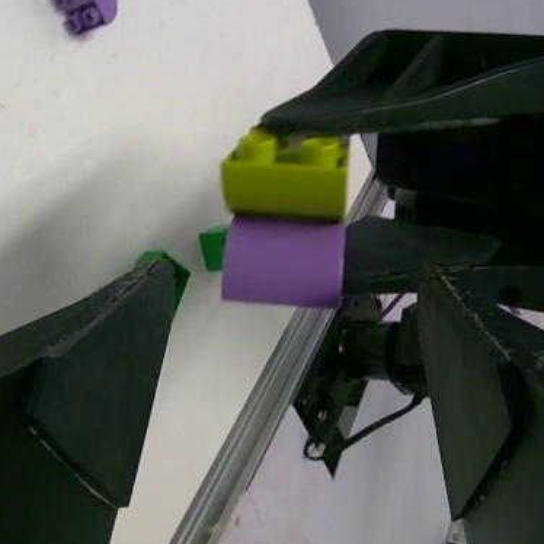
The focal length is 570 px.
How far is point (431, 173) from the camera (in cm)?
21.9
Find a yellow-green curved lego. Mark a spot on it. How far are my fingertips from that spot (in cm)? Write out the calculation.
Where the fingertips would meet: at (292, 273), depth ~ 14.9 cm
Yellow-green curved lego: at (271, 178), depth ~ 15.2 cm
Forward = object depth - fingertip depth = 15.2 - 14.9 = 0.3 cm
Right of the fingertips ~ -0.6 cm
Down from the fingertips ~ -2.5 cm
Straight-line distance = sqrt(forward**2 + right**2 + down**2) = sqrt(0.3**2 + (-0.6)**2 + (-2.5)**2) = 2.6 cm
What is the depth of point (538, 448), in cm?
6.8
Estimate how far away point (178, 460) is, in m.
0.412
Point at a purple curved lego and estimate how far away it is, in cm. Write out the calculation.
Location: (284, 262)
Opposite edges: (225, 257), (344, 267)
Apparent size = sqrt((344 - 225)**2 + (267 - 257)**2) = 119 px
True size ~ 3.2 cm
Depth = focal length * true size / apparent size = 570 * 3.2 / 119 = 15.3 cm
